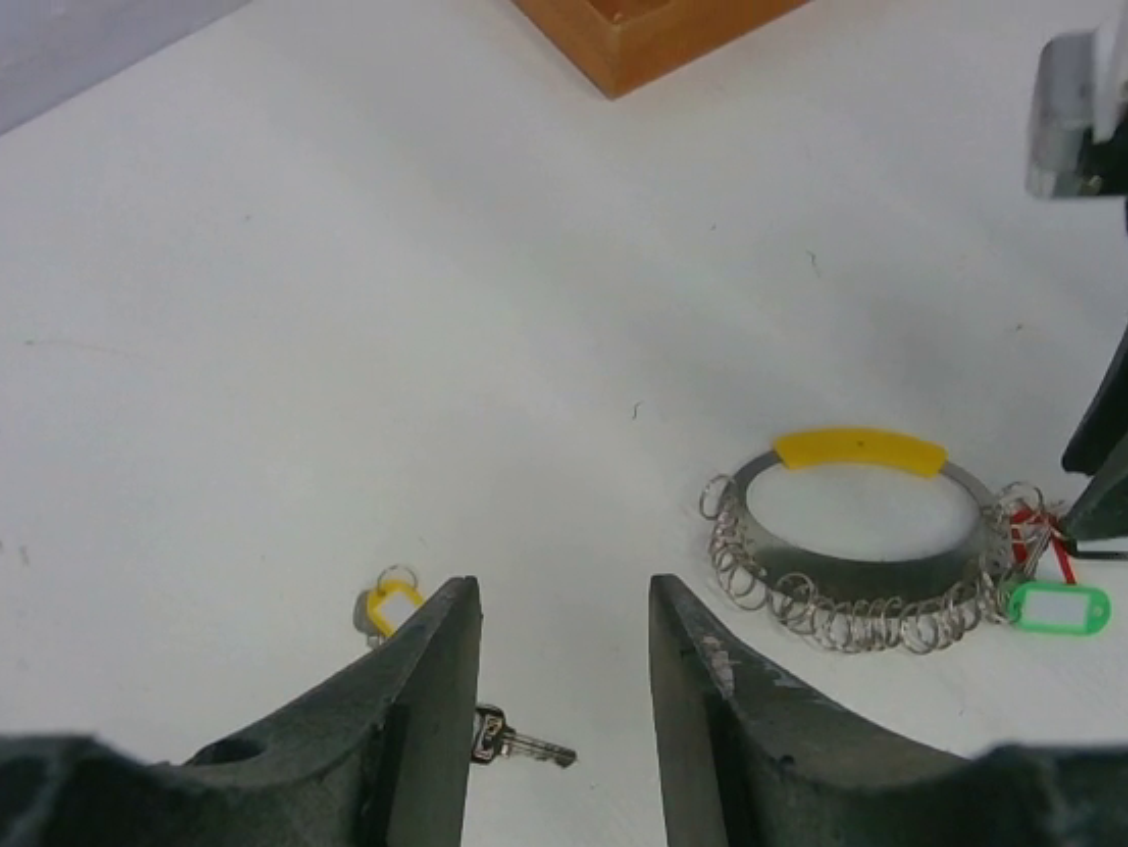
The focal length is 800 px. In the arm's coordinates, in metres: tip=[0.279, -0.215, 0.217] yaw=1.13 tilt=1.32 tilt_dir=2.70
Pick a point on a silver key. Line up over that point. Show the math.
Silver key: pixel (500, 739)
Spot straight below the gripper: (572, 741)
Error right in the image ≈ -0.030 m
Error up in the image ≈ 0.000 m
Image right, in the arm's axes = (cos(yaw), sin(yaw)) = (cos(1.13), sin(1.13)) = (0.427, 0.904)
Image up, in the arm's axes = (-sin(yaw), cos(yaw)) = (-0.904, 0.427)
Move = error right · image right + error up · image up = -0.030 · (0.427, 0.904) + 0.000 · (-0.904, 0.427) = (-0.013, -0.027) m
Target = tip + move = (0.279, -0.215) + (-0.013, -0.027) = (0.266, -0.242) m
Length of the move = √((-0.013)² + (-0.027)²) = 0.030 m
Lined up already (within 0.02 m)? 0.030 ≥ 0.02, so no
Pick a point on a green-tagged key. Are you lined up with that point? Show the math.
Green-tagged key: pixel (1043, 607)
Spot straight below the gripper: (572, 741)
Error right in the image ≈ 0.211 m
Error up in the image ≈ 0.053 m
Image right, in the arm's axes = (cos(yaw), sin(yaw)) = (cos(1.13), sin(1.13)) = (0.427, 0.904)
Image up, in the arm's axes = (-sin(yaw), cos(yaw)) = (-0.904, 0.427)
Move = error right · image right + error up · image up = 0.211 · (0.427, 0.904) + 0.053 · (-0.904, 0.427) = (0.042, 0.213) m
Target = tip + move = (0.279, -0.215) + (0.042, 0.213) = (0.321, -0.002) m
Length of the move = √(0.042² + 0.213²) = 0.217 m
Lined up (within 0.02 m)? 0.217 ≥ 0.02, so no
